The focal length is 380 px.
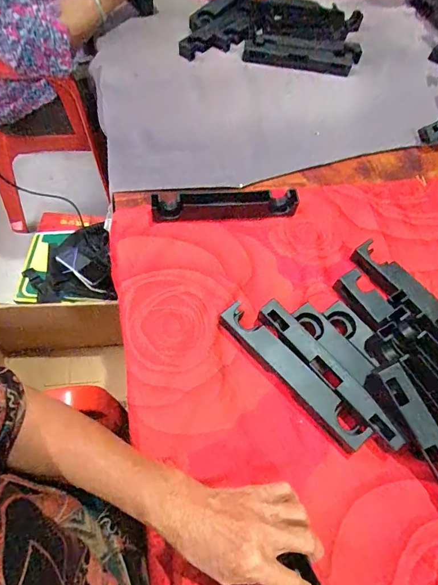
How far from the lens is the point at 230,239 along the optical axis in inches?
19.85

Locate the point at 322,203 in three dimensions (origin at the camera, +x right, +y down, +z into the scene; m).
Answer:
(0.148, -0.126, 0.551)

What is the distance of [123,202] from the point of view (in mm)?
531

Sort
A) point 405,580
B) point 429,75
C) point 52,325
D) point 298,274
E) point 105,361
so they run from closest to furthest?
point 405,580 < point 298,274 < point 429,75 < point 52,325 < point 105,361

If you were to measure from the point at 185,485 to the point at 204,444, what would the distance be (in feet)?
0.182

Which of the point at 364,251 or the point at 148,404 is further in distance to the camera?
the point at 364,251

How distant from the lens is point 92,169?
1.414 metres

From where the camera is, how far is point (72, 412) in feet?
1.177

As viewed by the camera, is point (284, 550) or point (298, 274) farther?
point (298, 274)

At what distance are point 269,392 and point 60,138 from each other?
31.91 inches

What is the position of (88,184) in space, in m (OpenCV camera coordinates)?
(-0.490, -0.404, 1.431)

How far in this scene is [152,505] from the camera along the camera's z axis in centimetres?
31.4

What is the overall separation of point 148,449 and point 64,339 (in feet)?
2.139

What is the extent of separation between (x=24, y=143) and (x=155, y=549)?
91.1 cm

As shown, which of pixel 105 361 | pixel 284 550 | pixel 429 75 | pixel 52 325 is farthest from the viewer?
pixel 105 361

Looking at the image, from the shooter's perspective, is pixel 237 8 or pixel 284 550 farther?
pixel 237 8

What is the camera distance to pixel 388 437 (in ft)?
1.235

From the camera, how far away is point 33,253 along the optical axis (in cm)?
102.9

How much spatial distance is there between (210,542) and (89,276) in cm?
76.6

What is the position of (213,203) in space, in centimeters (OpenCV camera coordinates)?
(-0.8, -11.9, 51.1)

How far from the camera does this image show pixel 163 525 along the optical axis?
0.310 meters

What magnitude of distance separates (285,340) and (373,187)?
30.3 cm

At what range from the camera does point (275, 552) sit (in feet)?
0.983
